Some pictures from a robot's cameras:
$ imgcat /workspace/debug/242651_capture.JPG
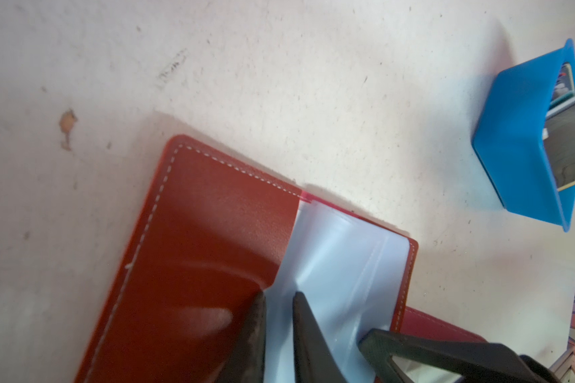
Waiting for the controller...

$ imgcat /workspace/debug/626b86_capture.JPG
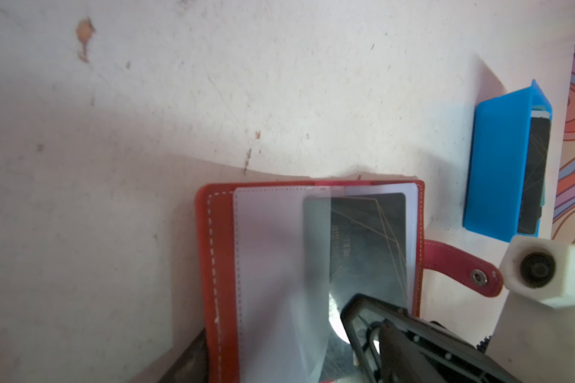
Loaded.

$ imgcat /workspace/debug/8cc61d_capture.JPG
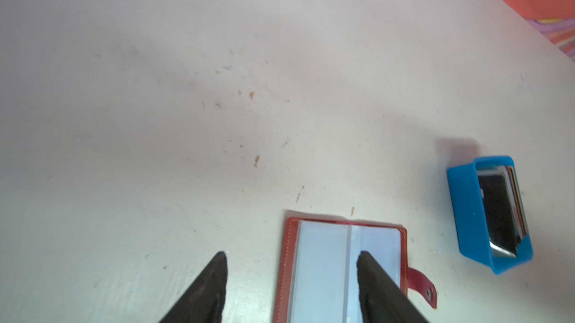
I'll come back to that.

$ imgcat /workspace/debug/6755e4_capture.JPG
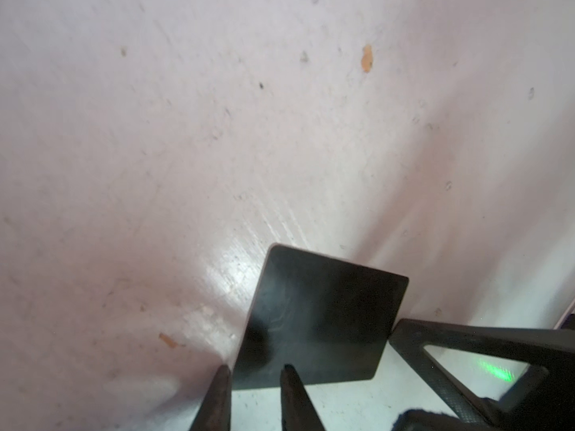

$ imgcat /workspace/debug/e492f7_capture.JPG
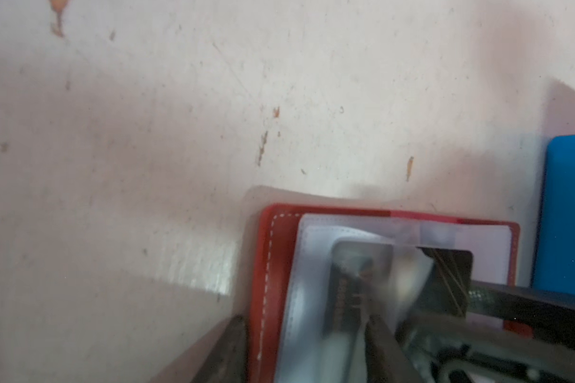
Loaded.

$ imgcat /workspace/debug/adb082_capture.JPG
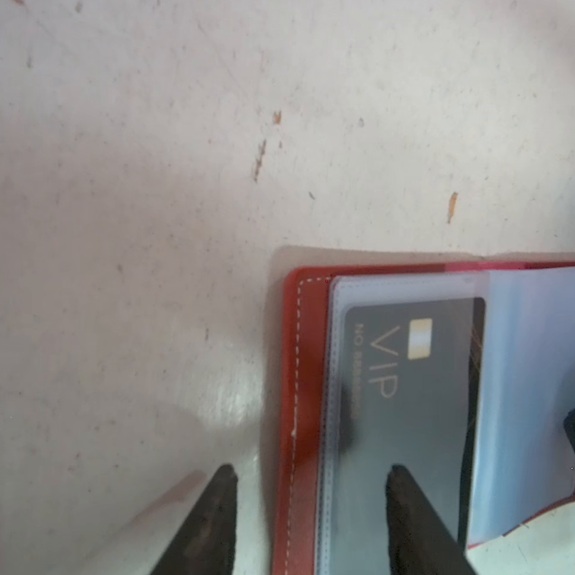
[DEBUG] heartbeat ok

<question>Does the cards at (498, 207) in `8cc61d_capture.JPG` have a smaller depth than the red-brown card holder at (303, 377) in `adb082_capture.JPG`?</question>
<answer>No.</answer>
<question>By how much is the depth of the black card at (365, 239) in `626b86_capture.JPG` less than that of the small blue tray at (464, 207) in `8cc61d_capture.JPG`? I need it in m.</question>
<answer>0.154 m.</answer>
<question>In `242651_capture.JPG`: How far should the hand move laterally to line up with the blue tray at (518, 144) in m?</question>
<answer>0.173 m right.</answer>
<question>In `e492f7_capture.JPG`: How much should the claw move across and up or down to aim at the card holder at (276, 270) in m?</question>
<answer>0.008 m left, then 0.015 m up.</answer>
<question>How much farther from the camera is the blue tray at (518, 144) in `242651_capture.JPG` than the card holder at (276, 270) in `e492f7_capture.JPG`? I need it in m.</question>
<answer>0.063 m.</answer>
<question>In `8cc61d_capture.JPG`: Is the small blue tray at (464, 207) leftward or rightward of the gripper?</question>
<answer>Right.</answer>
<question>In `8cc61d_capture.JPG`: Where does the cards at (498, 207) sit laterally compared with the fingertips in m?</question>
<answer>0.269 m right.</answer>
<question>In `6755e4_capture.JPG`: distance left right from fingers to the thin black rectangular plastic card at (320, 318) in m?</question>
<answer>0.027 m right.</answer>
